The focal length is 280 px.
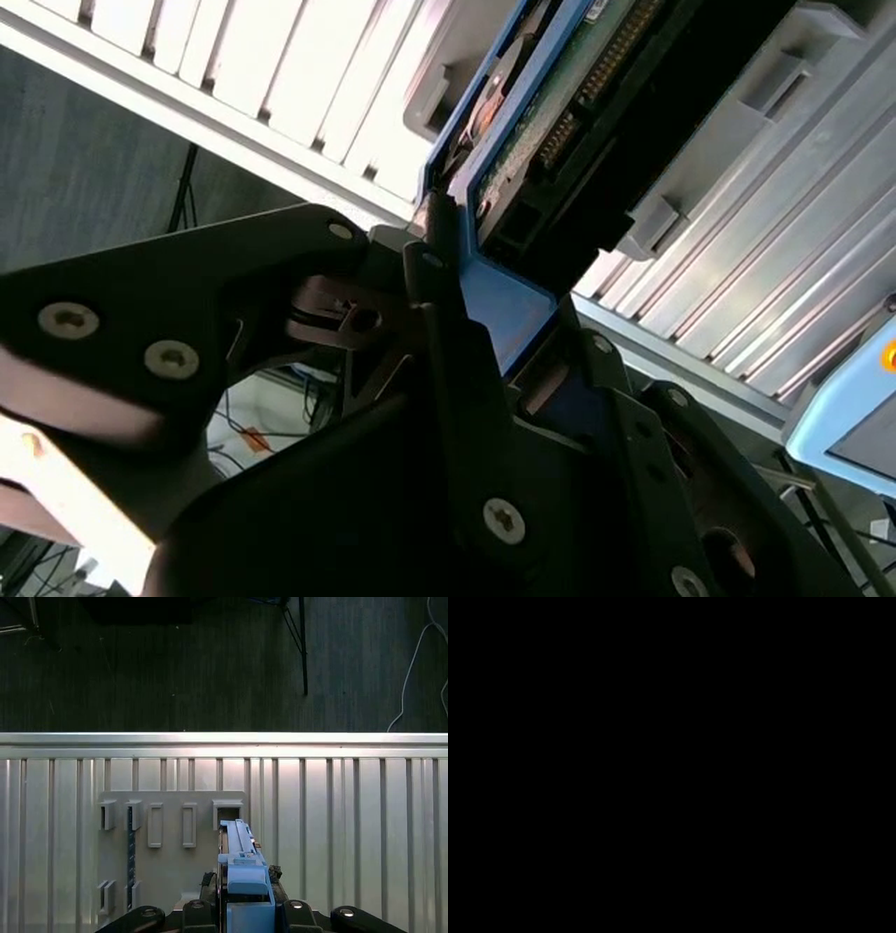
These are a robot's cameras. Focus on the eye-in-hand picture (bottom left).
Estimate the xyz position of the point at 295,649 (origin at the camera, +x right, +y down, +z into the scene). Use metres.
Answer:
(0.325, -0.540, 1.249)

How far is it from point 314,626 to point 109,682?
96.0 cm

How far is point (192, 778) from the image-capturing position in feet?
1.298

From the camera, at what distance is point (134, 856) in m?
0.378

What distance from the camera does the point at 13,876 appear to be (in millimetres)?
383

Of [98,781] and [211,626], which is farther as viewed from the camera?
[211,626]

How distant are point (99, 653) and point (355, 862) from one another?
127.1cm

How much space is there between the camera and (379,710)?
1.259 metres

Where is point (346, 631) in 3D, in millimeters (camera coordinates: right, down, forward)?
(568, -632, 1268)

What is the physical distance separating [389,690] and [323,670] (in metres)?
0.317

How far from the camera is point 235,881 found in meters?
0.122

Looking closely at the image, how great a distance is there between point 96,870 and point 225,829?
257mm

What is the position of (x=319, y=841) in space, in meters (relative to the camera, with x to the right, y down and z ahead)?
(0.136, 0.105, 0.397)

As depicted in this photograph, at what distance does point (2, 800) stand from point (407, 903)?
59.7 cm

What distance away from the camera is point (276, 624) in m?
1.250

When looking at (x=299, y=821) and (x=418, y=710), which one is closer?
(x=299, y=821)

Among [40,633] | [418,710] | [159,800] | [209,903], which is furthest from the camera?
[418,710]

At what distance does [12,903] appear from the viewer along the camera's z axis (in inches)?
15.07

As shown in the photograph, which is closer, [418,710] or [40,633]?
[40,633]

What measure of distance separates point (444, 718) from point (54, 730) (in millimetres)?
1768

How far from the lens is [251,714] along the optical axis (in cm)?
122.6

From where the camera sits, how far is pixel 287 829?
15.61 inches

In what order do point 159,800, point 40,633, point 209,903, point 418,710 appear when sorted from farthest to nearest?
point 418,710, point 40,633, point 159,800, point 209,903
